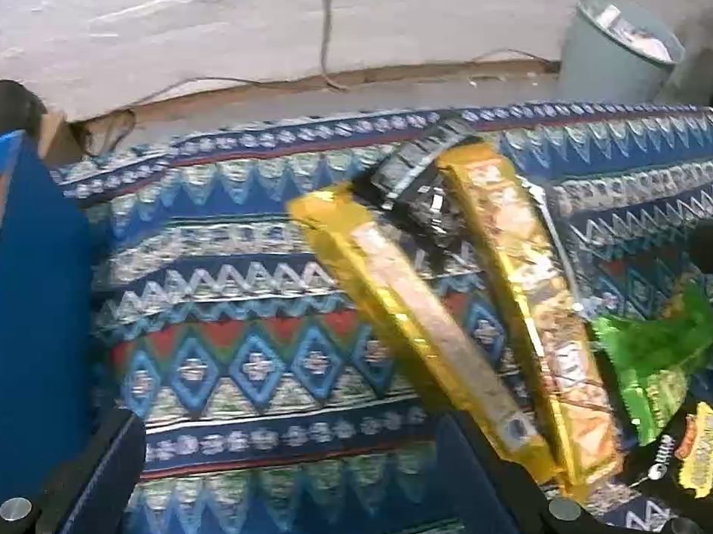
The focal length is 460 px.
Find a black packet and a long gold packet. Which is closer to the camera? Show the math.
Black packet: at (661, 468), depth ≈ 18.9 cm
Long gold packet: at (443, 363), depth ≈ 23.1 cm
Compare the depths: 18.9 < 23.1
Closer to the camera: black packet
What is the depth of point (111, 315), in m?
0.287
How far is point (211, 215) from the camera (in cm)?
30.0
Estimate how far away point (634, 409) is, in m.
0.206
